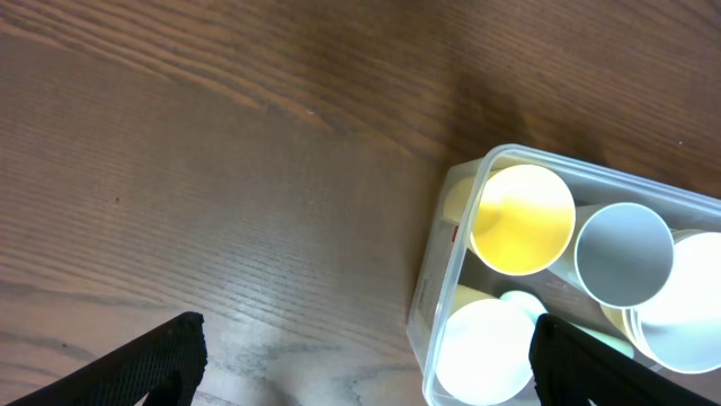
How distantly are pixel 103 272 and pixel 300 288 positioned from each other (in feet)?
0.53

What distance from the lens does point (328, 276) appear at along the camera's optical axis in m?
0.32

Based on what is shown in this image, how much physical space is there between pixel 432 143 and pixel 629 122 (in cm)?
19.8

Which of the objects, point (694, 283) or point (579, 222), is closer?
point (579, 222)

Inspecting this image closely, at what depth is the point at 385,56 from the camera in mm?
316

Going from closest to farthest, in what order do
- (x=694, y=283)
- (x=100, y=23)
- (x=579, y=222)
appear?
(x=579, y=222)
(x=100, y=23)
(x=694, y=283)

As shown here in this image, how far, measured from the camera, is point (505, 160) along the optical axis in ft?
0.80

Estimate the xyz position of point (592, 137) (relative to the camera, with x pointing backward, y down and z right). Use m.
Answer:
(-0.346, -0.064, 0.217)

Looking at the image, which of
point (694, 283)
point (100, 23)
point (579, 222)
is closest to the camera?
point (579, 222)

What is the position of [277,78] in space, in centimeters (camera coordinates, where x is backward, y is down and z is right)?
(-30.6, -10.5, -7.2)

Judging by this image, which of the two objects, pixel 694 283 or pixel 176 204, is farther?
pixel 694 283

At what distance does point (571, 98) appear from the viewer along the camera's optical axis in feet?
1.12

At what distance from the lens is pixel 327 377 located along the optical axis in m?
0.33

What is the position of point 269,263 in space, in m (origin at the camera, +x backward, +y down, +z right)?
(-0.316, 0.051, -0.081)

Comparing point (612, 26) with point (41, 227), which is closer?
point (41, 227)

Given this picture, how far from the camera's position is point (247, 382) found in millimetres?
321

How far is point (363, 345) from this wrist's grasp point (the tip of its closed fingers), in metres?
0.26

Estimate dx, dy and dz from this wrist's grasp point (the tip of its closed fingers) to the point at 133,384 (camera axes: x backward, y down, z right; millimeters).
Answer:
(23, 2, -45)

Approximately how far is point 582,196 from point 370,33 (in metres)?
0.22

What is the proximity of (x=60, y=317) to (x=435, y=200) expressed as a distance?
1.085 feet

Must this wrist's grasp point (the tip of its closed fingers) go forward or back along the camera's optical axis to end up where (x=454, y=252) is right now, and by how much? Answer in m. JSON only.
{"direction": "forward", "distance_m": 0.140}

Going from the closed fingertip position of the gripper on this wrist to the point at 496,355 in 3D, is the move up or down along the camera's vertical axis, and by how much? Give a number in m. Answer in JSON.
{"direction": "down", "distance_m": 0.071}

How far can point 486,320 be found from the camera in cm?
25.0

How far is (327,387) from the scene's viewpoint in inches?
13.02

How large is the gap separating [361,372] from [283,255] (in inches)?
5.10

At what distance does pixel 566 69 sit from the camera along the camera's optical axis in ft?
1.11

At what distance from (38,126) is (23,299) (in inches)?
5.50
